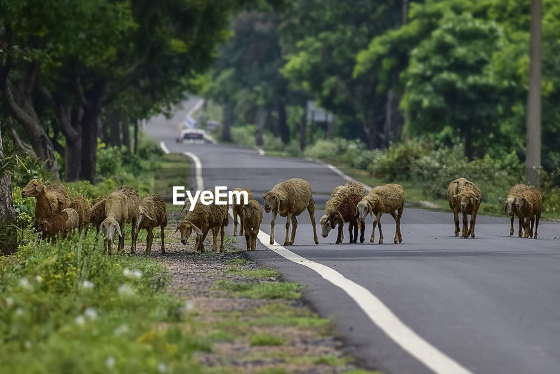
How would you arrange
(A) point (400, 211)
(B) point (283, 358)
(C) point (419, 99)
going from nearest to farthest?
(B) point (283, 358) < (A) point (400, 211) < (C) point (419, 99)

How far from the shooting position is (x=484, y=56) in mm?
58373

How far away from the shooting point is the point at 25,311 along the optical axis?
348 inches

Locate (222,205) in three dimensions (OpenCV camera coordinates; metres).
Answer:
(-0.89, 0.29, 19.62)

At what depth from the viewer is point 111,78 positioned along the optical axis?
4710 centimetres

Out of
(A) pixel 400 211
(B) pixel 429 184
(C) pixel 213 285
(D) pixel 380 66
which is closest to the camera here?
(C) pixel 213 285

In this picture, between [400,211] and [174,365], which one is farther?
[400,211]

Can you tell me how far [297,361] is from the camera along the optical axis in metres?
9.50

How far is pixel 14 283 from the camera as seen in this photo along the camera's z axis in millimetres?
12558

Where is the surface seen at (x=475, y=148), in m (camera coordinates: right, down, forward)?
(9.12, -1.80, 59.53)

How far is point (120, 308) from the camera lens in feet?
36.8

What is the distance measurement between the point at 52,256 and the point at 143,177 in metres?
35.8

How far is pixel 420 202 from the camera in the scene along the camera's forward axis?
123 ft

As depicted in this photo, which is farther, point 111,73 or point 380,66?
point 380,66

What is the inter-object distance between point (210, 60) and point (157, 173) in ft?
20.9

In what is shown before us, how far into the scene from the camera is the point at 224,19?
44.9 metres

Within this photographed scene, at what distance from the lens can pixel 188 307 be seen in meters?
9.08

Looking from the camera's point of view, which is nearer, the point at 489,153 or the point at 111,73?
the point at 111,73

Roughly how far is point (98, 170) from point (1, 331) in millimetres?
39434

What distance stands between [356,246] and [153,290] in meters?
8.99

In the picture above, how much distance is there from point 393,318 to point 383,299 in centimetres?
121

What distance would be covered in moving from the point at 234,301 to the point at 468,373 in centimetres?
411

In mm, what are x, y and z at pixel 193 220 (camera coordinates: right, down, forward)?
(-1301, 509, 19205)
